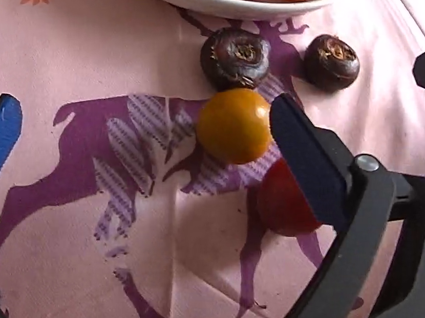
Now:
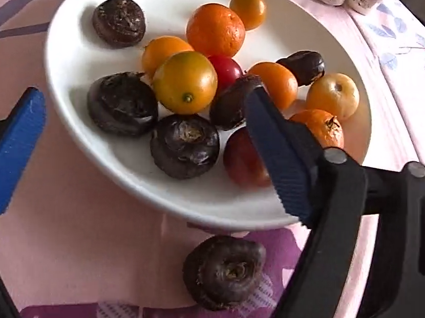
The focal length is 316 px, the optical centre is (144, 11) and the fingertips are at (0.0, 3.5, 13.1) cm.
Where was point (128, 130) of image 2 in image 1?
out of view
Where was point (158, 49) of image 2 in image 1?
out of view
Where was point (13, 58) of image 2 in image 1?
out of view
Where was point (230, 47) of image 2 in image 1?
out of view
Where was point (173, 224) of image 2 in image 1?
[188, 33]
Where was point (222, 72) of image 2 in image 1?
out of view
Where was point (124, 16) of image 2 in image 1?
out of view
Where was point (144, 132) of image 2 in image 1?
out of view
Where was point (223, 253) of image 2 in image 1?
[232, 36]
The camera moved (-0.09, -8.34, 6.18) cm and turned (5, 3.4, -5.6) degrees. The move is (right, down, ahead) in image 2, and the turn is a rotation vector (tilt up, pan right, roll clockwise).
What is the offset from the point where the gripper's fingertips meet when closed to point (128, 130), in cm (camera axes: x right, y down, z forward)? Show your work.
Same point in image 1: out of view, so can't triangulate
Depth ≈ 16.5 cm
Right of the camera ≈ -0.9 cm
Down from the camera ≈ 6.6 cm
From the fingertips = (right, down, depth) - fingertips = (-0.9, 6.6, 16.5) - (0.0, 3.5, 13.1) = (-0.9, 3.1, 3.4) cm
Between the fingers? no
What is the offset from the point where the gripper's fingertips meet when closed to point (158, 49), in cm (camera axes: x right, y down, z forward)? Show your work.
Same point in image 1: out of view, so can't triangulate
Depth ≈ 20.2 cm
Right of the camera = (x - centre x) × depth / focal length = (158 - 144) × 20.2 / 316 = 0.9 cm
Down from the camera = (y - centre y) × depth / focal length = (49 - 11) × 20.2 / 316 = 2.4 cm
From the fingertips = (right, down, depth) - fingertips = (0.9, 2.4, 20.2) - (0.0, 3.5, 13.1) = (0.9, -1.1, 7.1) cm
Between the fingers? no
